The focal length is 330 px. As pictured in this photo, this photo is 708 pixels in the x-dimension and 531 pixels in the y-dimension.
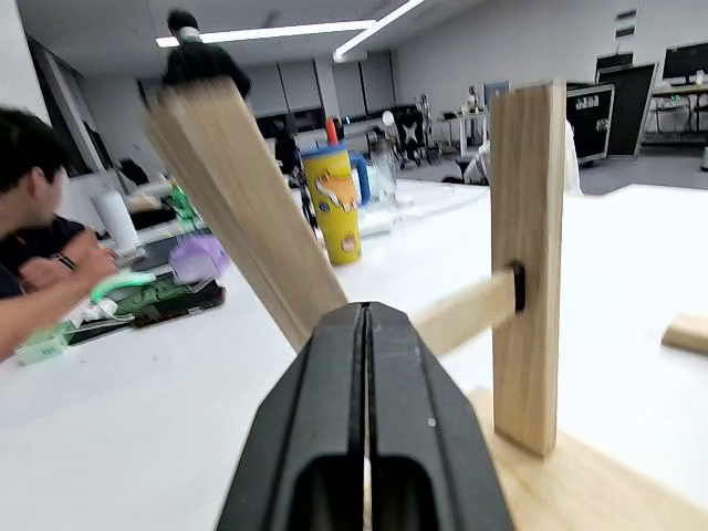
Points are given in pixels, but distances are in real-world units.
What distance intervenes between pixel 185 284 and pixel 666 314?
0.746m

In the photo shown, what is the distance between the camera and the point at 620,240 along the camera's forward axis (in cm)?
52.6

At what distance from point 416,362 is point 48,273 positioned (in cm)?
102.4

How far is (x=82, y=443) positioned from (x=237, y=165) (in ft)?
1.274

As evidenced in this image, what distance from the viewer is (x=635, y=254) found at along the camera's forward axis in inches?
18.79

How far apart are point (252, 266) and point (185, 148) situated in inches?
1.38

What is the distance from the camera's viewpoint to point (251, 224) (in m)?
0.095

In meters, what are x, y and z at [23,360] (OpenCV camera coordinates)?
(-0.509, 0.105, 0.499)

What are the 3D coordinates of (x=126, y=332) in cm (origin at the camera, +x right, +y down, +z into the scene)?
(-38.2, 6.9, 54.6)

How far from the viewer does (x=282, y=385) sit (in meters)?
0.066

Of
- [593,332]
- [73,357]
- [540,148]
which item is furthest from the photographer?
[73,357]

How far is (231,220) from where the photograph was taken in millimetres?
94

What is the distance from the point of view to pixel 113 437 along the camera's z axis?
1.087 feet

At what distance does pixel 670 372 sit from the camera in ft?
0.933

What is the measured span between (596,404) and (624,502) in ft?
0.327

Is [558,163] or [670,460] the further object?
[670,460]

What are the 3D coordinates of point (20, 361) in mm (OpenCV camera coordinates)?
(-529, 110, 514)

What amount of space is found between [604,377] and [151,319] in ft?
2.026

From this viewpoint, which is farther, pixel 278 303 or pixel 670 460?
pixel 670 460

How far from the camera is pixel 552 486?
0.199 meters

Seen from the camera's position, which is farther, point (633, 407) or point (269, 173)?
point (633, 407)

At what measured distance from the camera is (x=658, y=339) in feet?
1.060

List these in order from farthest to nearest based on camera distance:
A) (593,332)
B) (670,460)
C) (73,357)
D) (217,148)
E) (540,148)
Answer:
(73,357) > (593,332) > (670,460) > (540,148) > (217,148)
